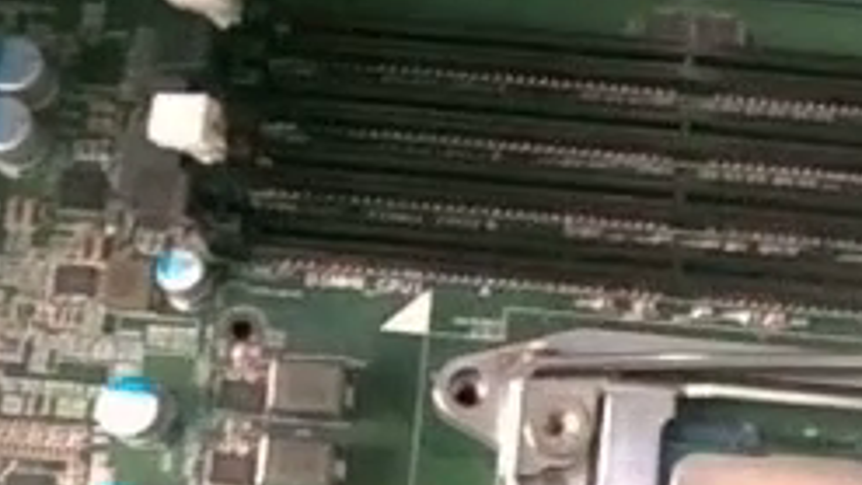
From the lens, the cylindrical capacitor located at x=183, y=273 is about 18.6 centimetres away.
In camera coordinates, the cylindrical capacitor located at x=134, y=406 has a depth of 18.3 centimetres.
